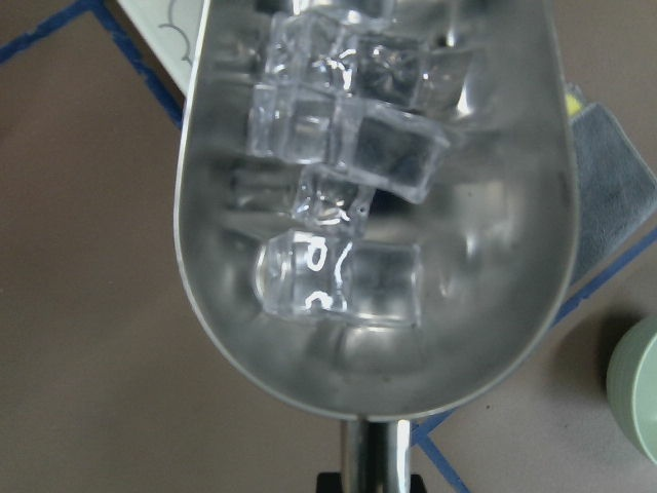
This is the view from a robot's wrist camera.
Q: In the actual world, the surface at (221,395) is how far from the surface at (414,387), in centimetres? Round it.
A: 25 cm
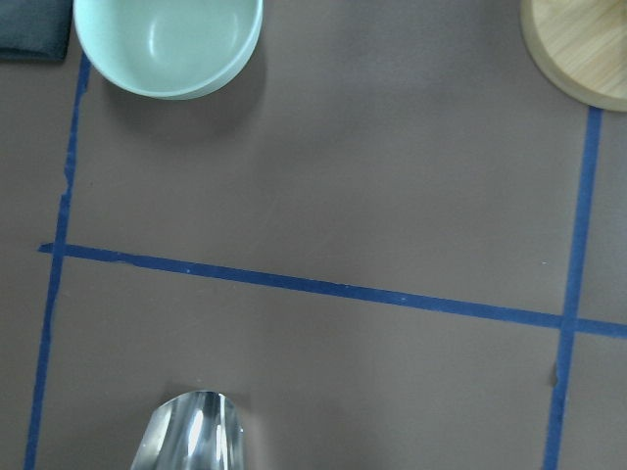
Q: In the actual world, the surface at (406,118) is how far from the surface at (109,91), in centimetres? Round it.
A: 24 cm
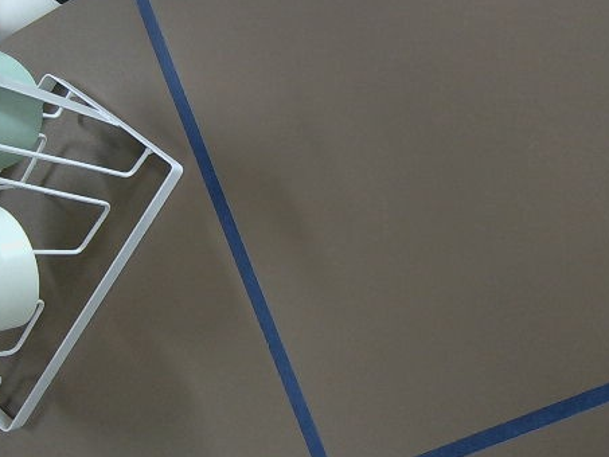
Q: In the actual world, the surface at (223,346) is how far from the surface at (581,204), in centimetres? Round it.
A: 25 cm
